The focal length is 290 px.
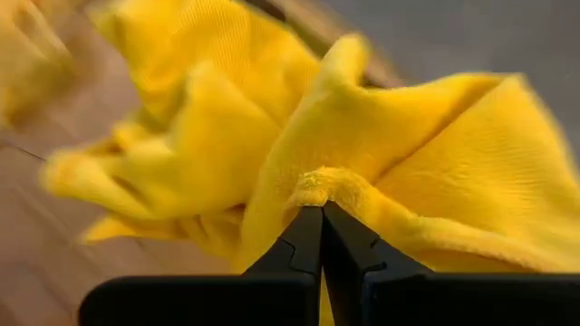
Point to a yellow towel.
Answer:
(363, 172)

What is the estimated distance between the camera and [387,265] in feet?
0.201

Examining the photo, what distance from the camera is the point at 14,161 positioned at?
253mm

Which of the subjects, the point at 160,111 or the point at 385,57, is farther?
the point at 385,57

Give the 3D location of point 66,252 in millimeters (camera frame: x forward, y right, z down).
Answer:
(241, -187, 73)

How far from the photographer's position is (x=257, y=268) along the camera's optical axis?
0.061 metres

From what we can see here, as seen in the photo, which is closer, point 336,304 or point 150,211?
point 336,304

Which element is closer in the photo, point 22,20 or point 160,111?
point 160,111

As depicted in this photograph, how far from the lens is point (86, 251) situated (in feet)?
0.789

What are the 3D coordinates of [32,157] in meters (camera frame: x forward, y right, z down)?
(0.252, -0.225, -0.006)

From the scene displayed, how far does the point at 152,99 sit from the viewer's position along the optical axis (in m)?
0.165

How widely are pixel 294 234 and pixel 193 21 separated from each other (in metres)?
0.147

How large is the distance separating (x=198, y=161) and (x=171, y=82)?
5.4cm

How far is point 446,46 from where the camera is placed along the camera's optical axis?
237mm

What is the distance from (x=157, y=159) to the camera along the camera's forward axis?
14.0 cm

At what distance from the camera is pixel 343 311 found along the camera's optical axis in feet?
0.247

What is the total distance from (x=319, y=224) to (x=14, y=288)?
296mm

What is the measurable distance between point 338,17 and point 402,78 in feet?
0.241
